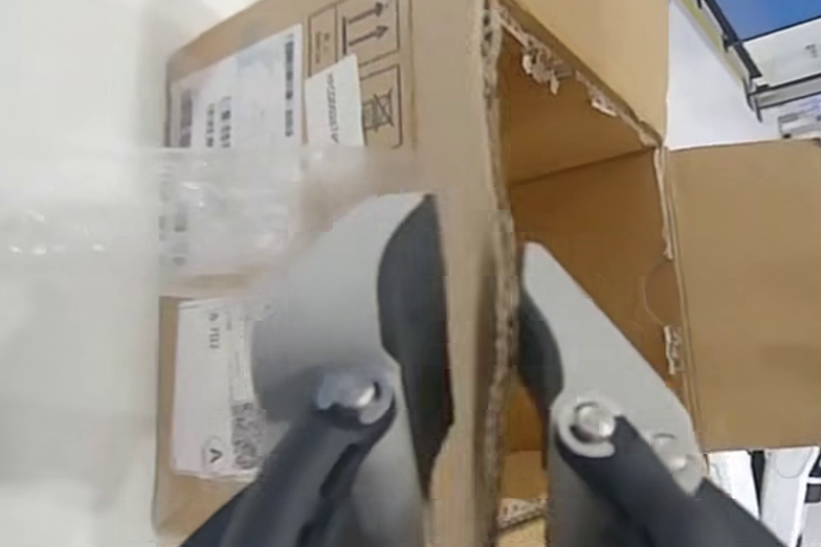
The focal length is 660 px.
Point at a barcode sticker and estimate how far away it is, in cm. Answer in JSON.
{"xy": [217, 419], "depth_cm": 27.1}
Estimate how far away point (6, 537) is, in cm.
24.4
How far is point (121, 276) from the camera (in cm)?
29.8
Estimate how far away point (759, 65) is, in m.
4.776
